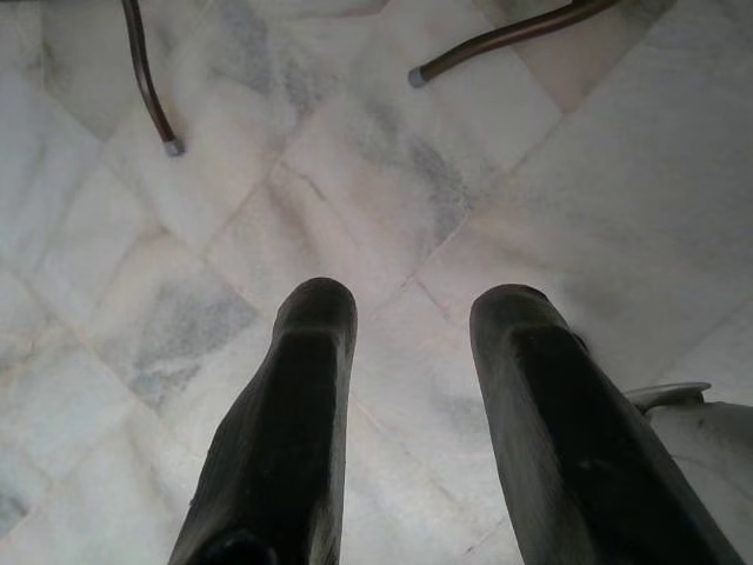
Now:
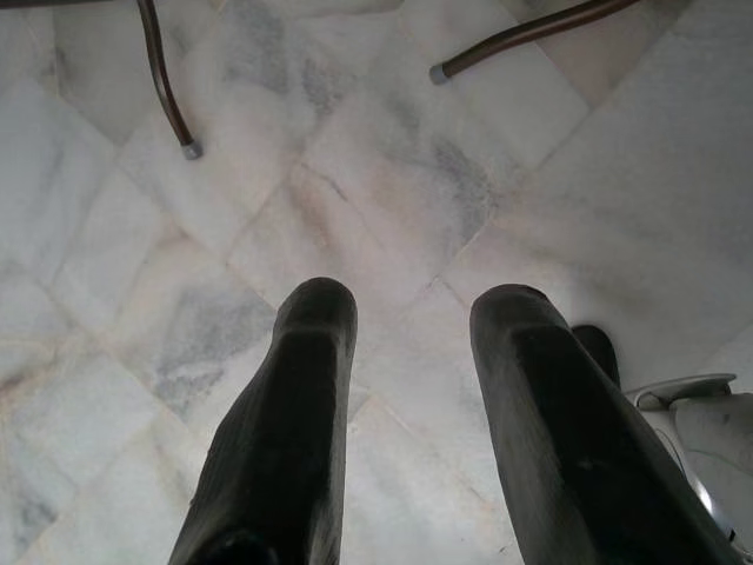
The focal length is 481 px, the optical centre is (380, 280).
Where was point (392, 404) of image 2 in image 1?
[364, 402]
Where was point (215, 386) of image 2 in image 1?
[191, 381]
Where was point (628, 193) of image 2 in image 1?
[600, 198]
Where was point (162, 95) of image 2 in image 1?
[145, 91]
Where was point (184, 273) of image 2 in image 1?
[163, 268]
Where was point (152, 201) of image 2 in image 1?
[133, 197]
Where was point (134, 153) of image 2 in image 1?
[117, 149]
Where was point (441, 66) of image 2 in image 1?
[420, 69]
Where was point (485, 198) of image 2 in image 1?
[460, 200]
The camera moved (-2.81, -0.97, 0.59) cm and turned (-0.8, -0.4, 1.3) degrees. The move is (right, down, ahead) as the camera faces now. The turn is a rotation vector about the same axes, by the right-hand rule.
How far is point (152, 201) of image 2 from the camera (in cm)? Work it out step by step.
Match in image 1: (133, 197)
Lens distortion: small
Without the rotation = (133, 197) rotated by (0.8, 0.4, -1.3) degrees = (135, 196)
Shift in x = 135 - 152 = -17 px
Pixels from centre = 135 - 380 = -245 px
Depth = (focal length * move right - pixels from centre * move ahead) / shift = (481 * (-2.81) - (-245) * 0.59) / (-17) = (-1351.61 - (-144.55)) / (-17) = -1207.06 / (-17) = 71.0 cm
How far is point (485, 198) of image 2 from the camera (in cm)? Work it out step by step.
Match in image 1: (460, 200)
Lens distortion: small
Without the rotation = (460, 200) rotated by (0.8, 0.4, -1.3) degrees = (462, 191)
Shift in x = 462 - 485 = -23 px
Pixels from centre = 462 - 380 = 82 px
Depth = (focal length * move right - pixels from centre * move ahead) / shift = (481 * (-2.81) - 82 * 0.59) / (-23) = (-1351.61 - 48.38) / (-23) = -1399.99 / (-23) = 60.9 cm
